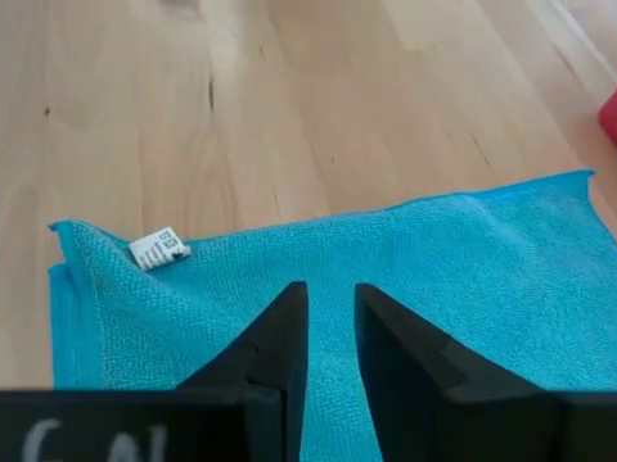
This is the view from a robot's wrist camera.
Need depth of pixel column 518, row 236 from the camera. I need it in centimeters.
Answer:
Its depth is about 23.7 cm.
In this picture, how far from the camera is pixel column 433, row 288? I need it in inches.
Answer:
Close to 8.1 in.
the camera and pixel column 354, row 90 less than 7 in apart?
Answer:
no
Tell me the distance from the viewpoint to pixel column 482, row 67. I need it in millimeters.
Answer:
315 mm, roughly.
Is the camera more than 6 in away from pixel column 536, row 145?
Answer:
yes
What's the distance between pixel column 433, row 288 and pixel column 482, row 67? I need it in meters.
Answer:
Roughly 0.199 m.
